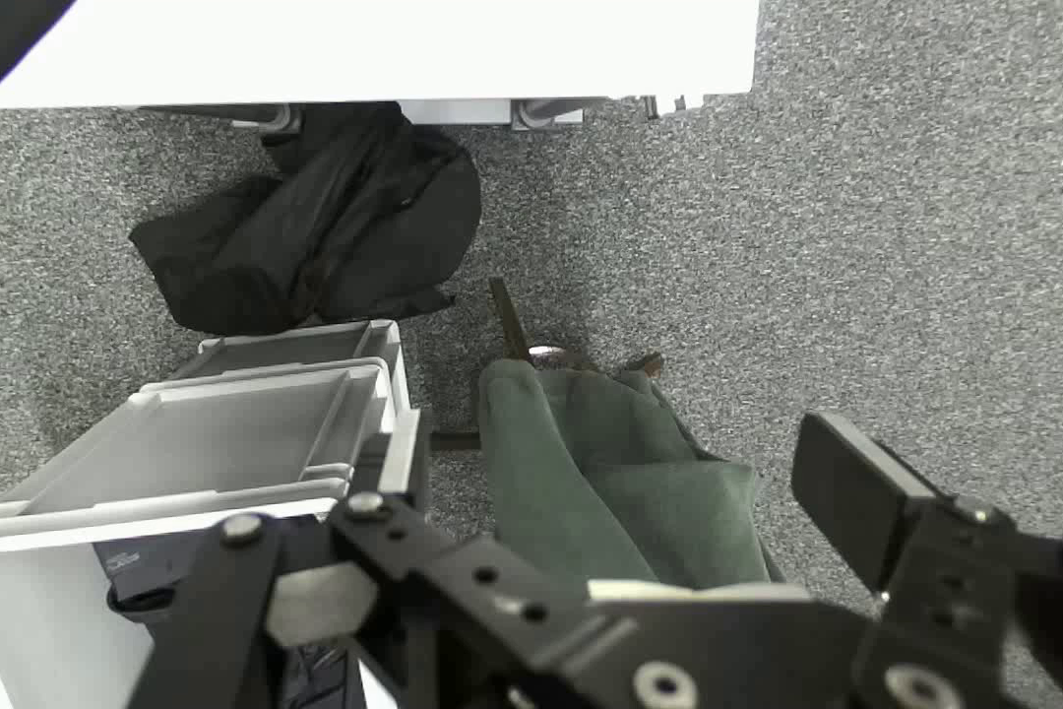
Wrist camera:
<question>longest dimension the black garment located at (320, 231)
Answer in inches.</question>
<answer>It's about 25.0 in long.</answer>
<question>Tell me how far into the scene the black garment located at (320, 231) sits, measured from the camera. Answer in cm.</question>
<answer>Roughly 109.0 cm from the viewpoint.</answer>
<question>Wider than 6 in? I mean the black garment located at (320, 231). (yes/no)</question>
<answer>yes</answer>
